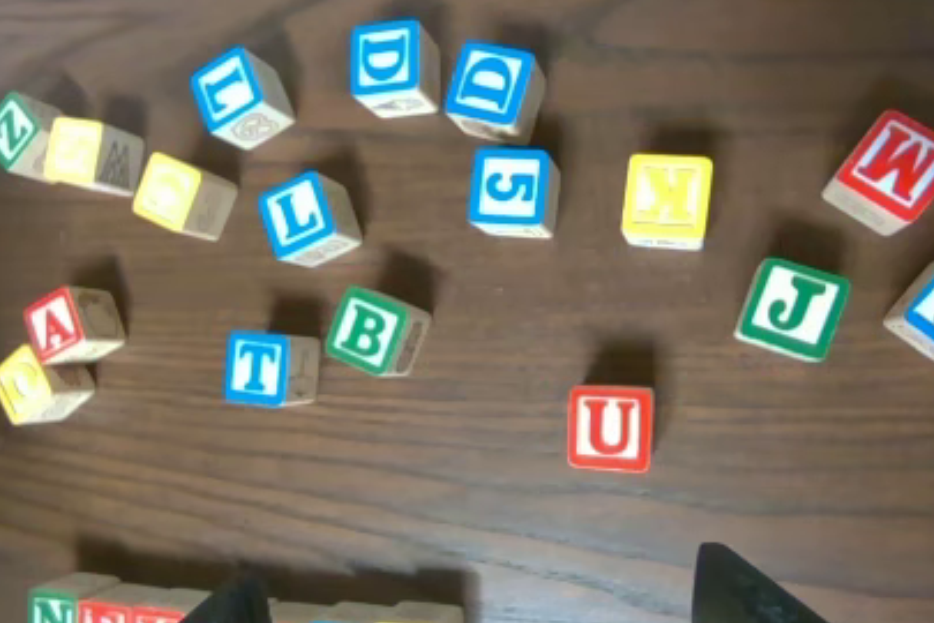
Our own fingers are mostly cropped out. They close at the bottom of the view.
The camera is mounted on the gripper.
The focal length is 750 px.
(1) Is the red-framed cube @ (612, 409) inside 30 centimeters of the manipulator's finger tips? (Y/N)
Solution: Y
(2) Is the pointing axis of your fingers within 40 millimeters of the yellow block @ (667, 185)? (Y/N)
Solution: N
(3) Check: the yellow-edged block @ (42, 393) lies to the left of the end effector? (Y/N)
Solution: Y
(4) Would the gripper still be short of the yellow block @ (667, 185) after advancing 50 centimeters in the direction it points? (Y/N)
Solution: N
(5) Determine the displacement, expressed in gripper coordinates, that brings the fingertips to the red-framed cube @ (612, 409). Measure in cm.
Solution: 5.6 centimeters right, 6.7 centimeters down, 17.4 centimeters forward.
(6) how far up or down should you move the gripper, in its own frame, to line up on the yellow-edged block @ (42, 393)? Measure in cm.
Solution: 10.0 centimeters down.
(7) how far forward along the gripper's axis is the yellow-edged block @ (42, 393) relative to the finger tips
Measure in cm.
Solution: About 24.6 centimeters.
